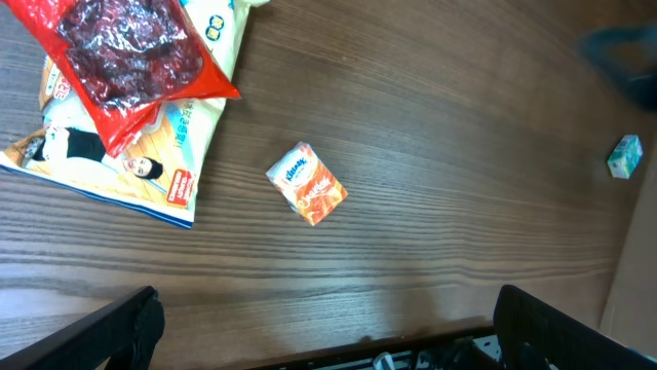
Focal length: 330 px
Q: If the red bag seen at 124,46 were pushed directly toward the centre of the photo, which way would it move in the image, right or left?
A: Right
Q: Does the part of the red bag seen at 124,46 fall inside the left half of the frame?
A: Yes
